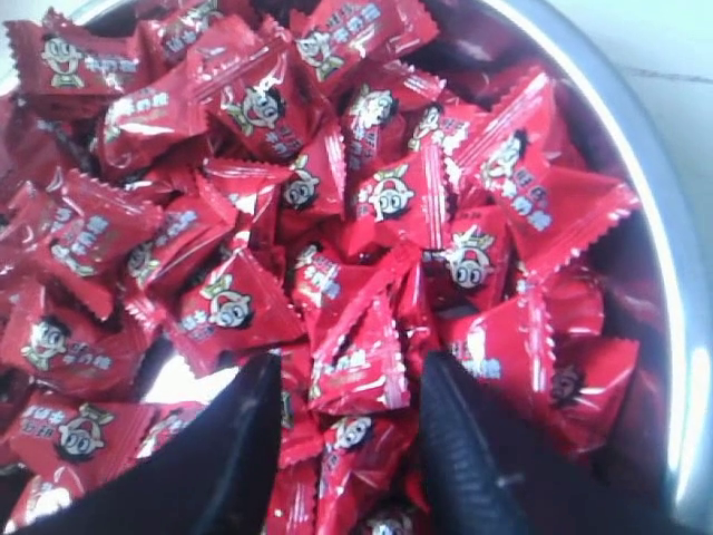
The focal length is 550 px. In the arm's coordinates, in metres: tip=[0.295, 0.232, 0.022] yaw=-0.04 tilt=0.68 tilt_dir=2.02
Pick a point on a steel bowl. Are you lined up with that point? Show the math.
Steel bowl: pixel (486, 32)
Spot straight below the gripper: (371, 388)
Gap right in the image ≈ 0.030 m
Gap up in the image ≈ 0.091 m
Image right, in the arm's axes = (cos(yaw), sin(yaw)) = (cos(-0.04), sin(-0.04)) = (0.999, -0.040)
Image up, in the arm's axes = (-sin(yaw), cos(yaw)) = (0.040, 0.999)
Move = gap right × image right + gap up × image up = 0.030 × (0.999, -0.040) + 0.091 × (0.040, 0.999) = (0.034, 0.090) m
Goal = tip + move = (0.295, 0.232) + (0.034, 0.090) = (0.329, 0.322) m
Distance to move = √(0.034² + 0.090²) = 0.096 m
Lined up (within 0.02 m)? 0.096 ≥ 0.02, so no
